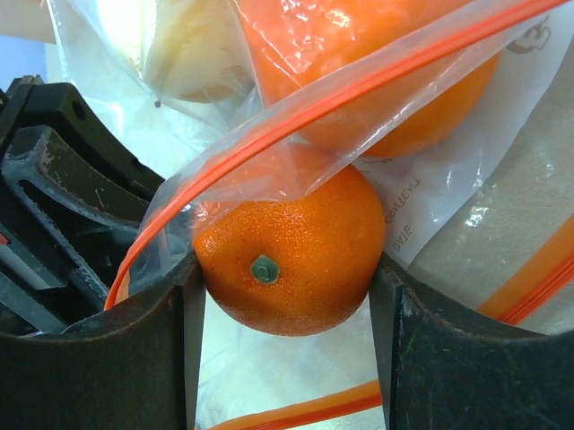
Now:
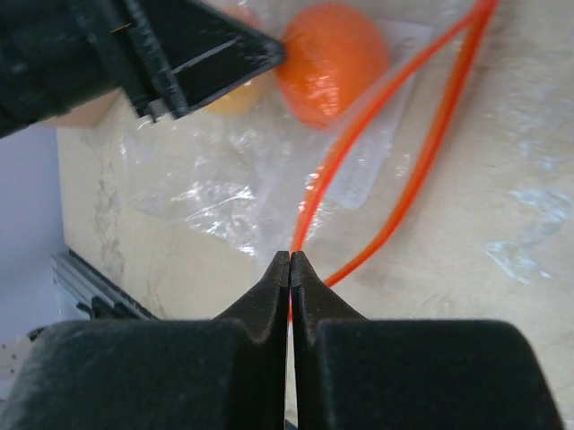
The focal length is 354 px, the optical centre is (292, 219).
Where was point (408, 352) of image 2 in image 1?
on the gripper
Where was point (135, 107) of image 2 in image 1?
moved
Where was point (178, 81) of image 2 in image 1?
moved
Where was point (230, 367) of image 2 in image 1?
on the gripper
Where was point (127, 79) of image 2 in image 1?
moved
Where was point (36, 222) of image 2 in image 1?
hidden
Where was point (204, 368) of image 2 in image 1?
on the gripper
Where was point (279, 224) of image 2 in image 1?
hidden
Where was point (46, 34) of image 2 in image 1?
moved
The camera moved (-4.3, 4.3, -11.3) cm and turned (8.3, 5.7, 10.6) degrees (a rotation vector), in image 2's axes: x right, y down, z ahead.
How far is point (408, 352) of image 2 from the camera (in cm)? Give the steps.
Same point in image 1: it moves with the camera, so can't triangulate
Depth ≈ 3.3 cm
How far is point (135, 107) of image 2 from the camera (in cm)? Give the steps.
Same point in image 1: it moved, so can't triangulate
Depth ≈ 19.0 cm
